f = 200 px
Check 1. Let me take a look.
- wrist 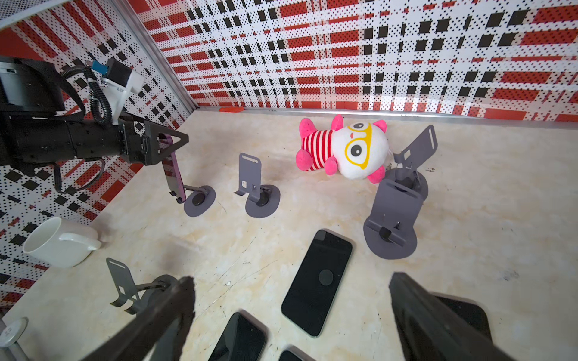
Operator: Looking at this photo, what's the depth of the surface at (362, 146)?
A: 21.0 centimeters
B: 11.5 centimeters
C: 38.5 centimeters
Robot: C
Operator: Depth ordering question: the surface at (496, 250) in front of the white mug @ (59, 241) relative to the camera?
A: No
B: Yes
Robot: B
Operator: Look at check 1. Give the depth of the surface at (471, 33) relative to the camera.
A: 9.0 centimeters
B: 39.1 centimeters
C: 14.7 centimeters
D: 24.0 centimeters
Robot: B
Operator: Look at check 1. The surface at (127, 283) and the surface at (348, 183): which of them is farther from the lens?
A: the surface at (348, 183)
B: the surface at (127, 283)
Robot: A
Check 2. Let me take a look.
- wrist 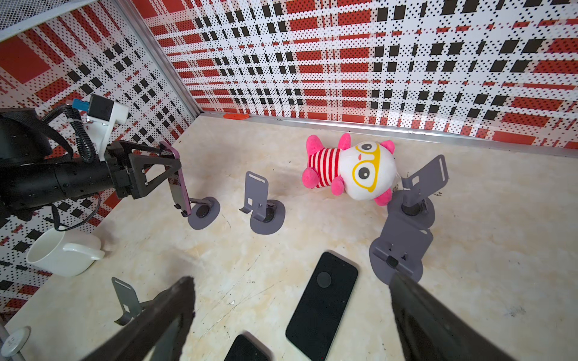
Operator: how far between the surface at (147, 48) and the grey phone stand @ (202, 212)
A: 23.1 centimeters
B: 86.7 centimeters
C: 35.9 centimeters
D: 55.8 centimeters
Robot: D
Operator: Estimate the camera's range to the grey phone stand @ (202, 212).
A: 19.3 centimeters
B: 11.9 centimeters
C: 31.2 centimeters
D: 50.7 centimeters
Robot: D
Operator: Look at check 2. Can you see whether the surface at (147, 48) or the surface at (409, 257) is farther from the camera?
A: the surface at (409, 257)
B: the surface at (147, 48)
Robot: B
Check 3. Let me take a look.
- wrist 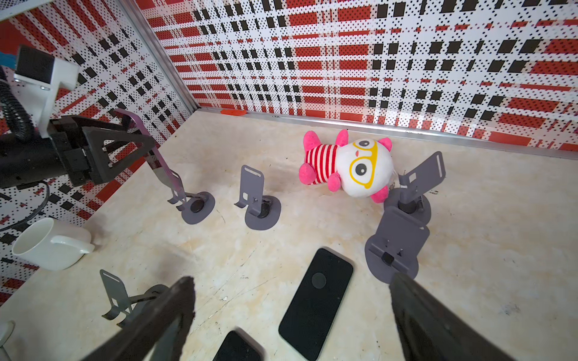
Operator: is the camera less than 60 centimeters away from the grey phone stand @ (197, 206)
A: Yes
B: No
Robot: A
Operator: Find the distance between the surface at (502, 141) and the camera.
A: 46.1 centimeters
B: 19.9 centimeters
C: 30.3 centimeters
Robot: A
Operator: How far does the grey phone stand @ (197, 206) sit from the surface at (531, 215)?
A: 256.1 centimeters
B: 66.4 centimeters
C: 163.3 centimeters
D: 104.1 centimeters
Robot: B
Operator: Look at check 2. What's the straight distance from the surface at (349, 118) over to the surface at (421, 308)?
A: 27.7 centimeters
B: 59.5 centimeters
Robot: B
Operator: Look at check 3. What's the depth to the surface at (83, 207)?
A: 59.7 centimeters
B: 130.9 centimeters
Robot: A
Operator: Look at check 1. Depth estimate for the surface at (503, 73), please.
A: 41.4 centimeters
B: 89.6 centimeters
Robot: A
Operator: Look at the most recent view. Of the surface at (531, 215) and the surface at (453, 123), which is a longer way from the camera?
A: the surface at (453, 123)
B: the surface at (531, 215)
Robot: A
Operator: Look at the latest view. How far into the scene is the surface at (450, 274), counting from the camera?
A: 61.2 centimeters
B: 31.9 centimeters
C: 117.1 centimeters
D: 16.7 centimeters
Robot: B
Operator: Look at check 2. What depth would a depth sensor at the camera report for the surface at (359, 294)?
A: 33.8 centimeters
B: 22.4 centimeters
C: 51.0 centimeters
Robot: A
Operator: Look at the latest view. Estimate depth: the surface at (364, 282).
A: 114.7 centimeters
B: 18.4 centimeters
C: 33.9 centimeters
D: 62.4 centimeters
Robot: C
